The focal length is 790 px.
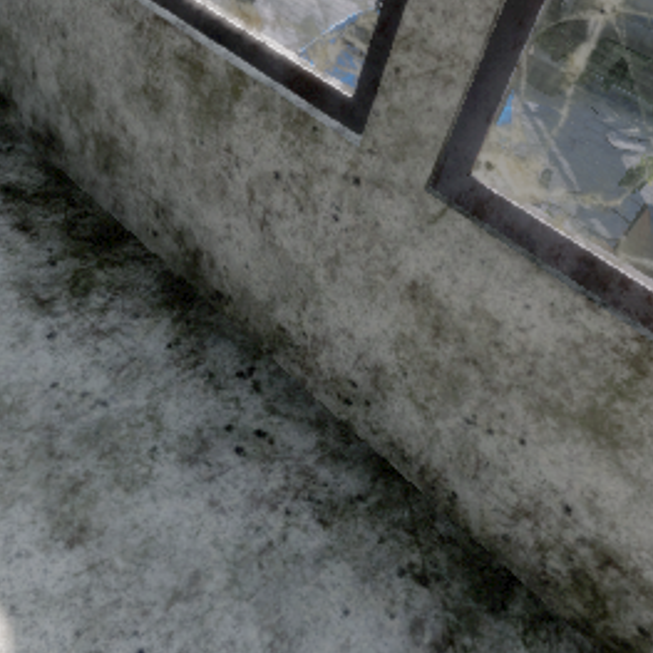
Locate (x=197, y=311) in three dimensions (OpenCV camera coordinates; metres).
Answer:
(-0.41, -0.06, 2.51)

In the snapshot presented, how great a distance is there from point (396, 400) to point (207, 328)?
25.3 inches

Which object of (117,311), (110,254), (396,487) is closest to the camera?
(396,487)

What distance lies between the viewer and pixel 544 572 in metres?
2.10

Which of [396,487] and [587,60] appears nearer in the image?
[396,487]

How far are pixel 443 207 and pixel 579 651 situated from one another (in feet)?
3.59

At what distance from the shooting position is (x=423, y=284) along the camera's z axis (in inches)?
77.1

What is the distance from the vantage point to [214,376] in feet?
7.69

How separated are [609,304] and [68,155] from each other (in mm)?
1926

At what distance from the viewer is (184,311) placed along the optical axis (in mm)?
2492

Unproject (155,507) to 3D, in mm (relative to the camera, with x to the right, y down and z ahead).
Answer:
(-421, 419, 2009)

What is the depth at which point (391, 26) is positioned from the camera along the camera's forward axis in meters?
1.73

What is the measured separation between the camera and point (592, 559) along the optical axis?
199 centimetres

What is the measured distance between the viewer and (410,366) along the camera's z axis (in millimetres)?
2099

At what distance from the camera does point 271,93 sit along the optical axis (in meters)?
2.00

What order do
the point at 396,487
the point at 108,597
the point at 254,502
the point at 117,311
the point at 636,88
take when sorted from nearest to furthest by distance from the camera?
the point at 108,597
the point at 254,502
the point at 396,487
the point at 117,311
the point at 636,88

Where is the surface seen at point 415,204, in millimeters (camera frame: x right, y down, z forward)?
(207, -297, 1869)

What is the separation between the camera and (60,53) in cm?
254

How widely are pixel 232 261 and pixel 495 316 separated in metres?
0.87

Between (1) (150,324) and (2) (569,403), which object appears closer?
(2) (569,403)

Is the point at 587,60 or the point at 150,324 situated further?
the point at 587,60

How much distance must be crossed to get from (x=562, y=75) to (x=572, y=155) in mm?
2575

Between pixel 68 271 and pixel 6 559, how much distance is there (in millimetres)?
945
